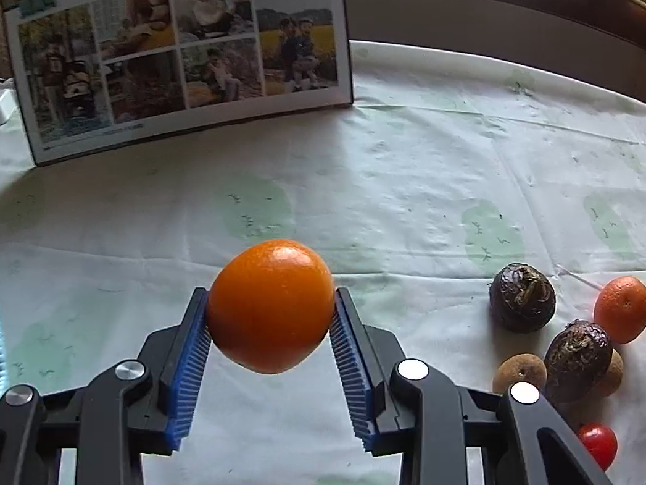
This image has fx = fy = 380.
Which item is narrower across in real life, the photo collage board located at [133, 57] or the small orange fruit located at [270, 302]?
The small orange fruit.
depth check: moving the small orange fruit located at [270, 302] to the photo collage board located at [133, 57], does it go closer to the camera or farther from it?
Farther.
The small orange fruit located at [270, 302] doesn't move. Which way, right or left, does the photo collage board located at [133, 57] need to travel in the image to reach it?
Right.
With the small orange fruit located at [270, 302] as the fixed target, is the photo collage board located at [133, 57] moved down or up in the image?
Down.
